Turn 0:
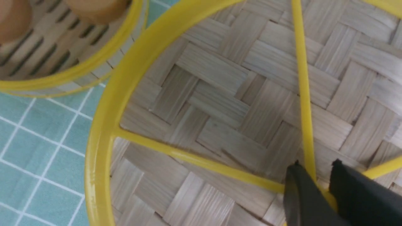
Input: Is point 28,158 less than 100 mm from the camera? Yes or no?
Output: No
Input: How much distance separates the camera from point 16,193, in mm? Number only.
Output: 300
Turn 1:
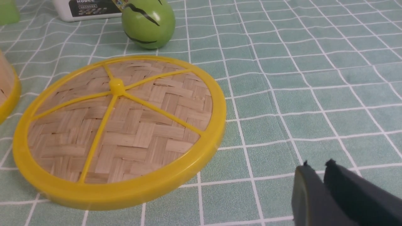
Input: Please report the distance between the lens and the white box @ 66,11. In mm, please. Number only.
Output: 506
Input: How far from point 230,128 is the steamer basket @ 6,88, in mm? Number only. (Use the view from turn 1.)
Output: 270
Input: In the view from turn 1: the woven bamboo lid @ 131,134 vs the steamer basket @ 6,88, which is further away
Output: steamer basket
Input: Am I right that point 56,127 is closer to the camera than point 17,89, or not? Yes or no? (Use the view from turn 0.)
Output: No
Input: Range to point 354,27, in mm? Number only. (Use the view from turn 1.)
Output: 445
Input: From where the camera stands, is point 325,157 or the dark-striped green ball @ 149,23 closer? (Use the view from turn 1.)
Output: point 325,157
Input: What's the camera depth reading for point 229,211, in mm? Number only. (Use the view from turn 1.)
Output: 238
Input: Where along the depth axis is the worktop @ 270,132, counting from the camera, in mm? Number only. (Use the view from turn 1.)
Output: 299
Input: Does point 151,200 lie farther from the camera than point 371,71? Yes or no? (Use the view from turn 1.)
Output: No
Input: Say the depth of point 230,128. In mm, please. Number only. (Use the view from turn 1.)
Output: 306
